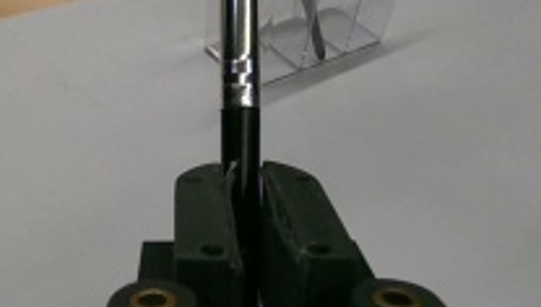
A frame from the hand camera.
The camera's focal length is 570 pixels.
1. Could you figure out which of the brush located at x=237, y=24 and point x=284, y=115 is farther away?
The more distant is point x=284, y=115.
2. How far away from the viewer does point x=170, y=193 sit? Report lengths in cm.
Estimated at 29.8 centimetres.
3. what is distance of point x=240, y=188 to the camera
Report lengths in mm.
About 92 millimetres from the camera.
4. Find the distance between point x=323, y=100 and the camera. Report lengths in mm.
I'd estimate 379 millimetres.
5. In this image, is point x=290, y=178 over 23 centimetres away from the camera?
no
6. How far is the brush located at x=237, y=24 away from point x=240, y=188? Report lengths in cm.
Looks like 2.7 centimetres.
